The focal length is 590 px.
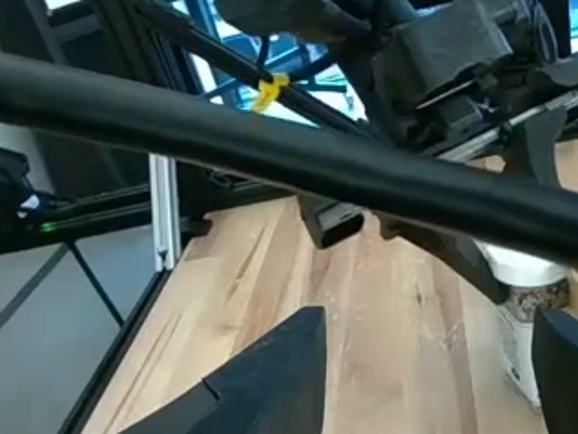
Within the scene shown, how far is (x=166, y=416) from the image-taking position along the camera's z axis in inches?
2.67

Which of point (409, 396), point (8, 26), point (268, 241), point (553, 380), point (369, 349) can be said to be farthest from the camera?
point (8, 26)

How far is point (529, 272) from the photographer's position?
266 millimetres

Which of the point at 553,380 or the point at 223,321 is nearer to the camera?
the point at 553,380

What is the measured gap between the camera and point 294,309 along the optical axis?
47.9 cm

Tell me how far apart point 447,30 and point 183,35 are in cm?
38.6

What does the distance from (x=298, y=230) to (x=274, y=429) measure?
521 millimetres

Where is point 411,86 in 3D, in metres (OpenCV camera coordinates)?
(0.059, -0.063, 0.280)

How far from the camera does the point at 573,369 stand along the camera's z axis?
8.1cm

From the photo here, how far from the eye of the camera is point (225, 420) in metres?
0.066

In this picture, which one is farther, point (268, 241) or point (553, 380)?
point (268, 241)

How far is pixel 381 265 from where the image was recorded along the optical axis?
1.615ft

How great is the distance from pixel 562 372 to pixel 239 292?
0.452 meters

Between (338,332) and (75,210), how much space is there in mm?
455

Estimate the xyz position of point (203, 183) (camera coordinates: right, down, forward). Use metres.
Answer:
(-0.091, -0.037, 0.679)

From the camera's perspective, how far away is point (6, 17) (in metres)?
2.797

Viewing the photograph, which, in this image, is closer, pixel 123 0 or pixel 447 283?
pixel 447 283

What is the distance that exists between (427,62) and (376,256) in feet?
0.859

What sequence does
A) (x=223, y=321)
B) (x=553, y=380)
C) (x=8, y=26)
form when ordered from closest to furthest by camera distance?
(x=553, y=380) → (x=223, y=321) → (x=8, y=26)

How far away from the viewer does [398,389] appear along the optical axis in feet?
1.198

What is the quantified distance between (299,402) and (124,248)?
0.675 m

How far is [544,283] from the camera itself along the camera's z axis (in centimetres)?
26.6

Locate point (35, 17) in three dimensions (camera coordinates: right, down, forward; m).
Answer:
(-1.032, -0.826, 2.636)
